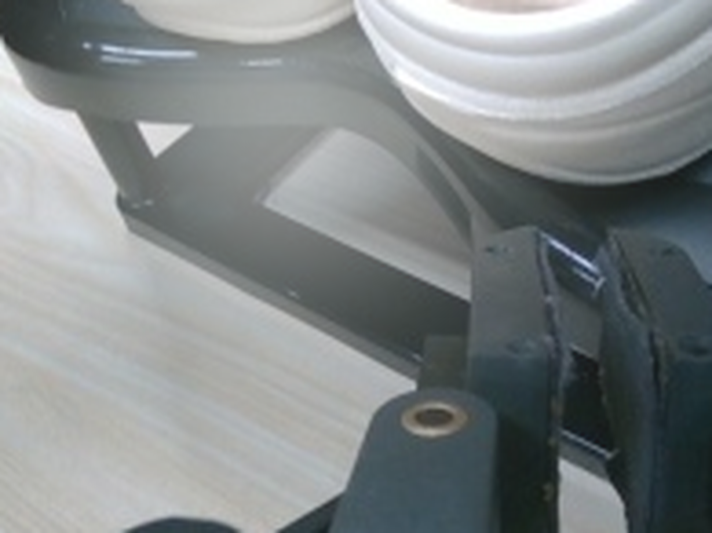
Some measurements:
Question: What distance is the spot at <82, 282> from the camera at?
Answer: 0.32 meters

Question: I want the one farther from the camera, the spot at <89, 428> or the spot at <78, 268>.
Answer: the spot at <78, 268>

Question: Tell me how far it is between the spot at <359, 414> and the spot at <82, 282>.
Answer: 0.12 meters

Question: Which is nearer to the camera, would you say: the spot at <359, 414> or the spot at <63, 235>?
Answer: the spot at <359, 414>

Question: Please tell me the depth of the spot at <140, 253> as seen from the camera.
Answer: 0.32 meters

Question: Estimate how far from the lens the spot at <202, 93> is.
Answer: 0.21 meters

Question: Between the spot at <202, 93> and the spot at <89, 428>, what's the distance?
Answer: 0.13 meters

